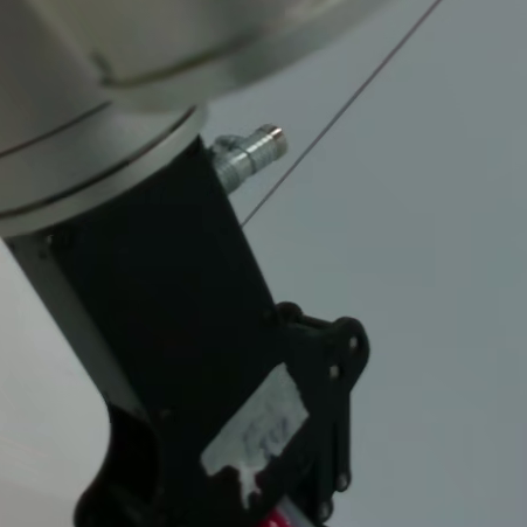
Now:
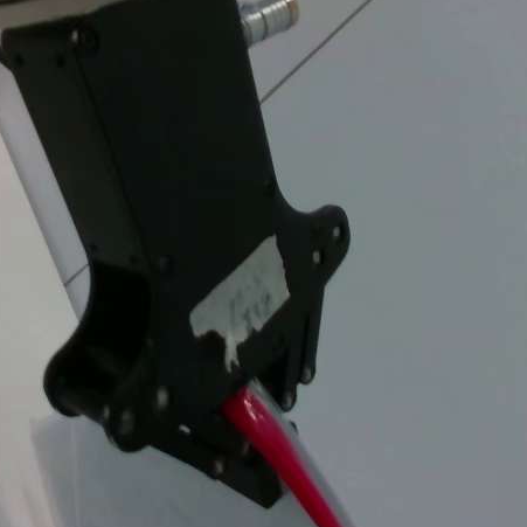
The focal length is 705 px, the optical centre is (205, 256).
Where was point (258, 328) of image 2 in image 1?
[278, 453]
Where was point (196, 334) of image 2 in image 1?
[210, 473]
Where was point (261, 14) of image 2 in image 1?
[246, 153]
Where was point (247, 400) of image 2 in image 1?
[275, 523]
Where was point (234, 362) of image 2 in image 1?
[254, 493]
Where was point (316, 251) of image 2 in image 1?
[333, 366]
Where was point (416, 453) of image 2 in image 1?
[522, 486]
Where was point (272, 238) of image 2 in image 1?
[281, 366]
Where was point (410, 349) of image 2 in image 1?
[506, 377]
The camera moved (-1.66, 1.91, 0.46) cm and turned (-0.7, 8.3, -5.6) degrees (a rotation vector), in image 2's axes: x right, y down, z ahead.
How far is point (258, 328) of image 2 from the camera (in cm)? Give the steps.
Match in image 1: (278, 453)
Lens distortion: small
Without the rotation = (278, 453) rotated by (0.7, -8.3, 5.6) degrees = (157, 444)
Disparity in y = 444 − 328 = 116 px
Pixels from centre = 444 − 256 = 188 px
Depth = (focal length × move down − pixels from centre × move ahead) / disparity = (705 × 1.91 − 188 × 0.46) / 116 = (1346.55 − 86.48) / 116 = 1260.07 / 116 = 10.9 cm
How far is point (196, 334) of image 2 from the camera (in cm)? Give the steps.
Match in image 1: (210, 473)
Lens distortion: small
Without the rotation = (210, 473) rotated by (0.7, -8.3, 5.6) degrees = (87, 461)
Disparity in y = 461 − 334 = 127 px
Pixels from centre = 461 − 256 = 205 px
Depth = (focal length × move down − pixels from centre × move ahead) / disparity = (705 × 1.91 − 205 × 0.46) / 127 = (1346.55 − 94.3) / 127 = 1252.25 / 127 = 9.9 cm
